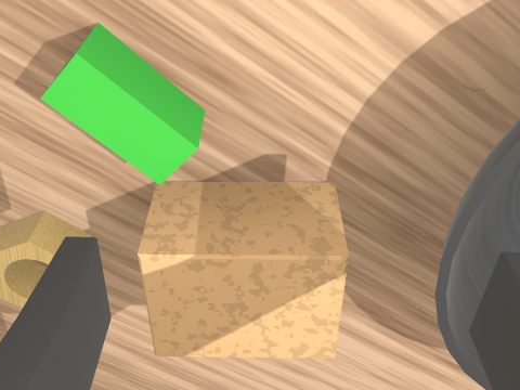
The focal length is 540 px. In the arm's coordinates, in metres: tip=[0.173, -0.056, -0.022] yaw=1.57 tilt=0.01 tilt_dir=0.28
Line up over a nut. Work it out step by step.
Nut: at (24, 244)
Going straight down, the gripper lands at: (282, 120)
Error right in the picture ≈ -0.084 m
Error up in the picture ≈ -0.040 m
Picture right, in the arm's axes = (cos(yaw), sin(yaw)) = (cos(1.57), sin(1.57)) = (0.001, 1.000)
Picture up, in the arm's axes = (-sin(yaw), cos(yaw)) = (-1.000, 0.001)
Move = error right * picture right + error up * picture up = -0.084 * (0.001, 1.000) + (-0.040) * (-1.000, 0.001) = (0.040, -0.084) m
Goal = tip + move = (0.173, -0.056) + (0.040, -0.084) = (0.213, -0.140) m
Distance to move = sqrt(0.040^2 + (-0.084)^2) = 0.093 m
Lined up before moving (within 0.02 m)? 0.093 >= 0.02, so no
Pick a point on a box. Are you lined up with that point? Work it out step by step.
Box: at (244, 269)
Going straight down, the gripper lands at: (282, 120)
Error right in the picture ≈ -0.011 m
Error up in the picture ≈ -0.028 m
Picture right, in the arm's axes = (cos(yaw), sin(yaw)) = (cos(1.57), sin(1.57)) = (0.001, 1.000)
Picture up, in the arm's axes = (-sin(yaw), cos(yaw)) = (-1.000, 0.001)
Move = error right * picture right + error up * picture up = -0.011 * (0.001, 1.000) + (-0.028) * (-1.000, 0.001) = (0.028, -0.011) m
Goal = tip + move = (0.173, -0.056) + (0.028, -0.011) = (0.201, -0.067) m
Distance to move = sqrt(0.028^2 + (-0.011)^2) = 0.030 m
Lined up (within 0.02 m)? 0.030 >= 0.02, so no
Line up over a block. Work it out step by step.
Block: at (127, 105)
Going straight down, the gripper lands at: (282, 120)
Error right in the picture ≈ -0.043 m
Error up in the picture ≈ 0.016 m
Picture right, in the arm's axes = (cos(yaw), sin(yaw)) = (cos(1.57), sin(1.57)) = (0.001, 1.000)
Picture up, in the arm's axes = (-sin(yaw), cos(yaw)) = (-1.000, 0.001)
Move = error right * picture right + error up * picture up = -0.043 * (0.001, 1.000) + 0.016 * (-1.000, 0.001) = (-0.016, -0.043) m
Goal = tip + move = (0.173, -0.056) + (-0.016, -0.043) = (0.157, -0.099) m
Distance to move = sqrt((-0.016)^2 + (-0.043)^2) = 0.046 m
Lined up before moving (within 0.02 m)? 0.046 >= 0.02, so no
